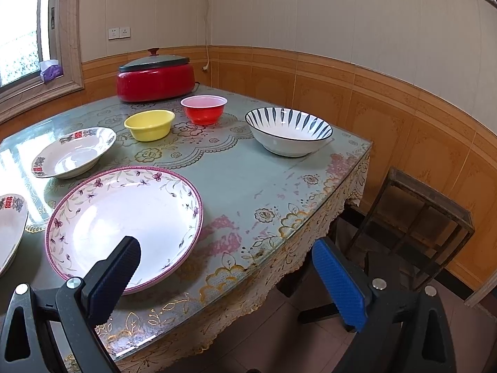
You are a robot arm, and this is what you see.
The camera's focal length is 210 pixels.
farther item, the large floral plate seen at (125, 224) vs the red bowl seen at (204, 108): red bowl
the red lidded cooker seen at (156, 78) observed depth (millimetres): 666
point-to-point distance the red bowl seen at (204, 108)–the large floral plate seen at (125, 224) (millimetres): 331
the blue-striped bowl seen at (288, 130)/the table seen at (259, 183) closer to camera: table
